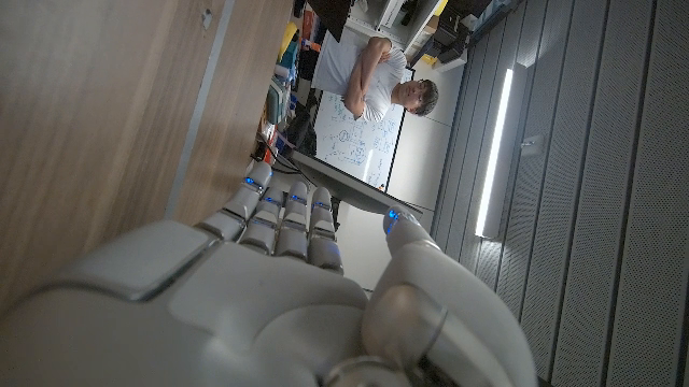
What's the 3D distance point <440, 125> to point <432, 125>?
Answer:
Roughly 0.10 m
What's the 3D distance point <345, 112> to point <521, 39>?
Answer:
Roughly 1.57 m
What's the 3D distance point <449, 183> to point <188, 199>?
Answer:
Roughly 2.43 m
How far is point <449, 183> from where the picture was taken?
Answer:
Roughly 2.35 m
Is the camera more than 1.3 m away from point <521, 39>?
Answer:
Yes
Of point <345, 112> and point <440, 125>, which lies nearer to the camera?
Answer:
Point <345, 112>
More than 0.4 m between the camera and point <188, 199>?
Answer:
No
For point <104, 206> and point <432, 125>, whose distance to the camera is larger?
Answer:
Point <432, 125>
